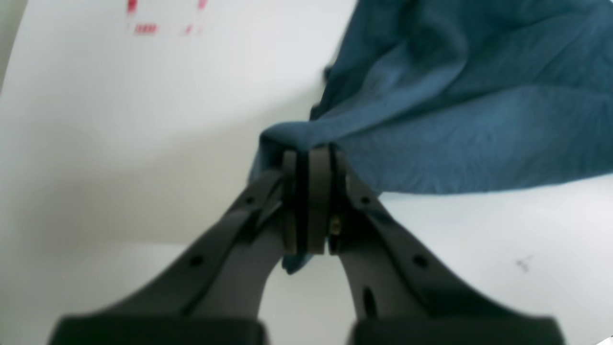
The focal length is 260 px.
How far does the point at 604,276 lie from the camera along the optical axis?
0.793 feet

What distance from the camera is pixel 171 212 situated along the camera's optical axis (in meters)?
0.25

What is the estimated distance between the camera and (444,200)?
0.25 m

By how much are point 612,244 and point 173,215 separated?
0.43 m

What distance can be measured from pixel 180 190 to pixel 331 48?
0.21 meters

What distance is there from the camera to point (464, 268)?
244 mm

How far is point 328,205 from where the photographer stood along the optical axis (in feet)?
0.33

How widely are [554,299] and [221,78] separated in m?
0.39

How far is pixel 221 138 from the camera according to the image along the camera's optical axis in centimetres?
26.0

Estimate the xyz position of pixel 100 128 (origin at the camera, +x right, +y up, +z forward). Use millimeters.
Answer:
(-212, 47, 259)

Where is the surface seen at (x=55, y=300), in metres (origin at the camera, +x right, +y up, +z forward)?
(-0.232, -0.114, 0.231)

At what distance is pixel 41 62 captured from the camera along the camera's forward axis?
0.27 m

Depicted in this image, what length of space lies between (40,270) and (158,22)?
273 millimetres

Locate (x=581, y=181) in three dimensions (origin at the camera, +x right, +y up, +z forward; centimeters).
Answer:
(27.2, -0.7, 25.8)

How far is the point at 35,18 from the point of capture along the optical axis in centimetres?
27.8

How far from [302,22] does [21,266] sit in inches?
14.39

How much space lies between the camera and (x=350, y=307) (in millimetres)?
235

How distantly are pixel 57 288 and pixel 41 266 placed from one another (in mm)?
26
